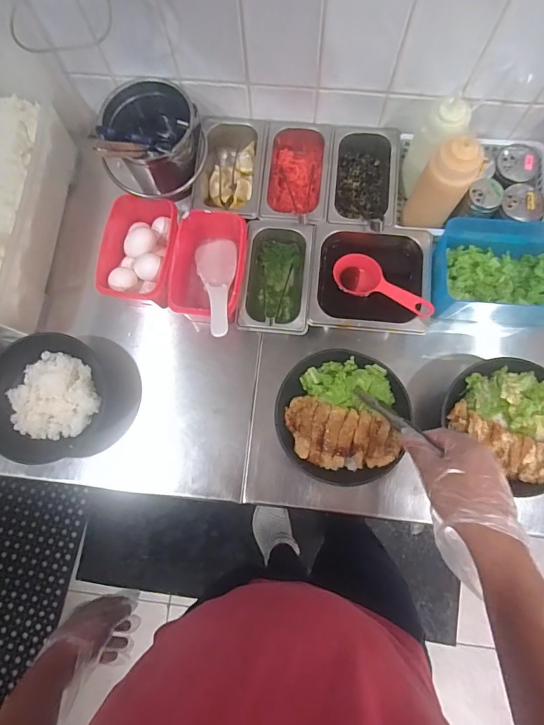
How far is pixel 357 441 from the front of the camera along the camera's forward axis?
59.1cm

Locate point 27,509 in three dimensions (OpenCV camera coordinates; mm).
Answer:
(-790, 476, 1402)

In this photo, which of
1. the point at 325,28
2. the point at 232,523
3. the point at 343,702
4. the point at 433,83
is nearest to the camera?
the point at 343,702

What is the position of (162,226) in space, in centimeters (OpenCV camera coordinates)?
(-17.0, -21.2, 67.5)

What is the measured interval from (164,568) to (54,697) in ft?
2.904

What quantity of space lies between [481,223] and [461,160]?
0.541 feet

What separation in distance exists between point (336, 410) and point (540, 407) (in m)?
0.273

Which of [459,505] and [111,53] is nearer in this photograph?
[459,505]

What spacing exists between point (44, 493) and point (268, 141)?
129.0 cm

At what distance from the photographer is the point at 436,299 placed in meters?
0.633

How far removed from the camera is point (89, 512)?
1398mm

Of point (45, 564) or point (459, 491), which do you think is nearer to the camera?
point (459, 491)

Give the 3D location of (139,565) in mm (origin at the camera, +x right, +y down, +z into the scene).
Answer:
(-415, 639, 1363)

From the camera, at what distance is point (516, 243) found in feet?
2.205

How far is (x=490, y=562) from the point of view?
38.7cm

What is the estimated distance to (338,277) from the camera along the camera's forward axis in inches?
26.12

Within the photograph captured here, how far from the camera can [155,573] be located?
135.2 cm

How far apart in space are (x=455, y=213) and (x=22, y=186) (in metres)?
0.635

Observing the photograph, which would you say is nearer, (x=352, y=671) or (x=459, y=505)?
(x=352, y=671)

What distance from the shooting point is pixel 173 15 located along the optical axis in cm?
54.6

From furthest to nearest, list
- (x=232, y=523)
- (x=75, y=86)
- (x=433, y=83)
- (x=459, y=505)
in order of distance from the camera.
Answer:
(x=232, y=523)
(x=75, y=86)
(x=433, y=83)
(x=459, y=505)

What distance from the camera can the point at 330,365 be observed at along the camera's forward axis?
61.9cm

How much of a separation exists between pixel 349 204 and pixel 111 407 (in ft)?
1.636
